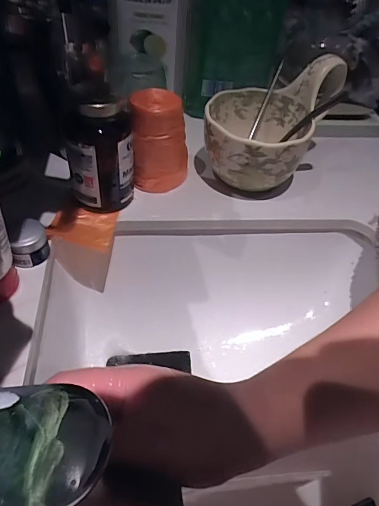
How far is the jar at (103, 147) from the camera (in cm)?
38.0
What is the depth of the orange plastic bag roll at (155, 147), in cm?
41.3
